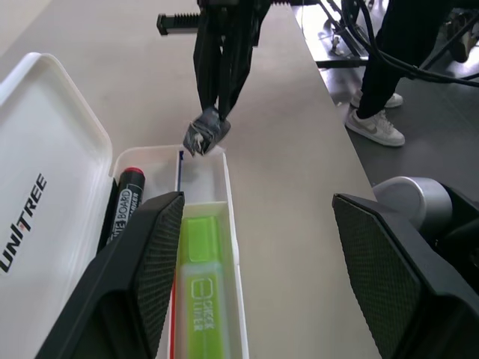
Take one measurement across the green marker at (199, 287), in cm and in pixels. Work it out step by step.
Actual size ≈ 2.5 cm
Edge pixels: (177, 287), (224, 287)
Apparent size = 224 − 177 = 47 px
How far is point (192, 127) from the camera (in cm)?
19.5
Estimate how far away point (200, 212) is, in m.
0.20
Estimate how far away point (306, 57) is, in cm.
39.8
